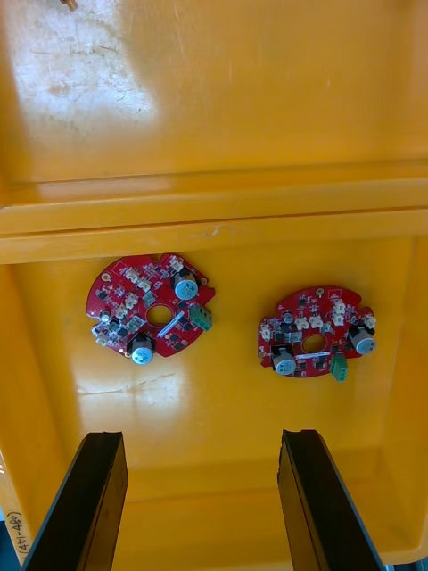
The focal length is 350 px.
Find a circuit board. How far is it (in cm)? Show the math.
Position in the image: (120, 302)
Endpoints: (86, 306), (204, 304)
Size in pixels = √((204 − 86)² + (306 − 304)²) = 118 px
Physical size ≈ 8.7 cm
Depth = focal length × physical size / size in pixels = 350 × 8.7 / 118 = 25.8 cm
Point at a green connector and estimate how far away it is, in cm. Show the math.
Position in the image: (202, 318)
Endpoints: (189, 311), (211, 323)
Size in pixels = √((211 − 189)² + (323 − 311)²) = 25 px
Physical size ≈ 1.9 cm
Depth = focal length × physical size / size in pixels = 350 × 1.9 / 25 = 26.6 cm
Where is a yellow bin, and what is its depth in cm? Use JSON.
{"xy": [269, 152], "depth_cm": 23.6}
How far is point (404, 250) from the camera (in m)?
0.264
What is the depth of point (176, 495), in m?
0.347
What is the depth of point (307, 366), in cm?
29.4
